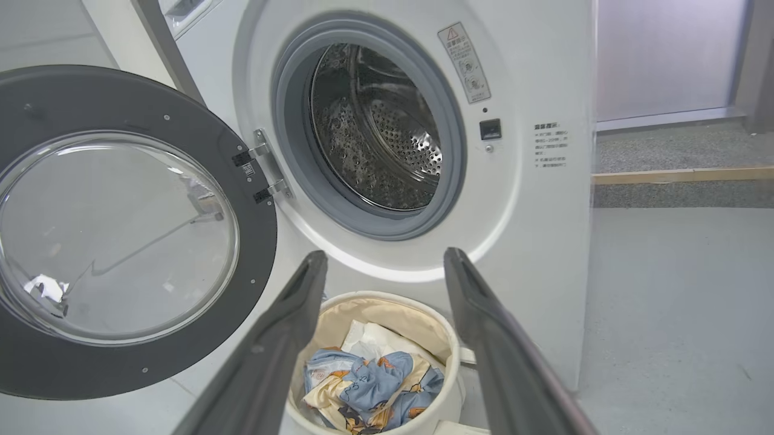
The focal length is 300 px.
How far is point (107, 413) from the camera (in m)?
0.729
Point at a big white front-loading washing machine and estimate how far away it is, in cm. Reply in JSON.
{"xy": [545, 241], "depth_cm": 34.8}
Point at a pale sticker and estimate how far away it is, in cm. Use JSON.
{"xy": [465, 63], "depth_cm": 30.5}
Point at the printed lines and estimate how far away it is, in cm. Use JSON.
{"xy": [550, 145], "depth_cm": 29.0}
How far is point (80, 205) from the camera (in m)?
0.370
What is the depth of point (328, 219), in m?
0.575
